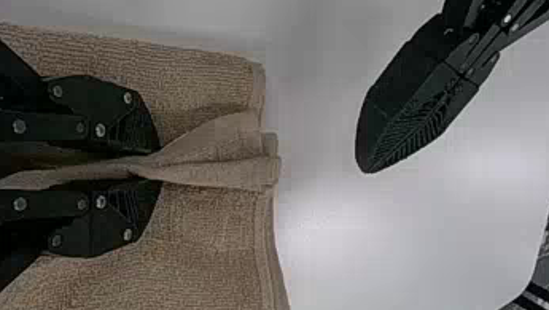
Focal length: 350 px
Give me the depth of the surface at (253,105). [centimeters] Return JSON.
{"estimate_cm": 22.8}
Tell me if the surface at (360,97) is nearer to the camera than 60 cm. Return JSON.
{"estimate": true}
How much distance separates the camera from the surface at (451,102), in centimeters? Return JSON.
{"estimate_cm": 19.6}
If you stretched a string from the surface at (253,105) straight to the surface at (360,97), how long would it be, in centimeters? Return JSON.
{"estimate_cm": 10.3}
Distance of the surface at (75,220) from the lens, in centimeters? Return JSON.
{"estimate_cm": 15.1}
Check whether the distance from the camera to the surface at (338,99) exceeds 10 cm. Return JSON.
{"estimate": true}
